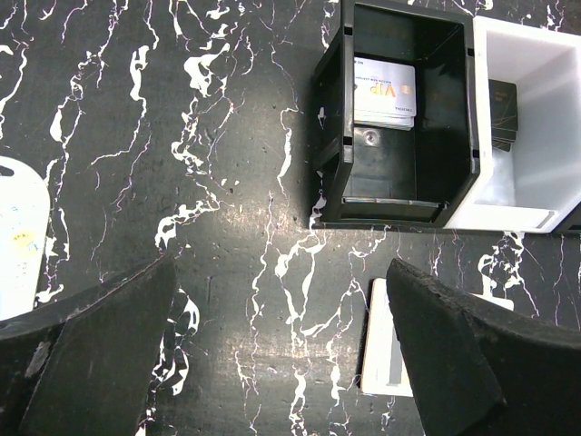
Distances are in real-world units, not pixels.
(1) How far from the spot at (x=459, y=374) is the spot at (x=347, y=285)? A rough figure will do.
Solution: About 250 mm.
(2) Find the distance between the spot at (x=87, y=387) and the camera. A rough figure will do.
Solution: About 84 mm.
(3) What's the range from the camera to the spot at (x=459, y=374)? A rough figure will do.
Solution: About 86 mm.
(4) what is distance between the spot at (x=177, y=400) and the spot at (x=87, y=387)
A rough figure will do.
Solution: About 240 mm.
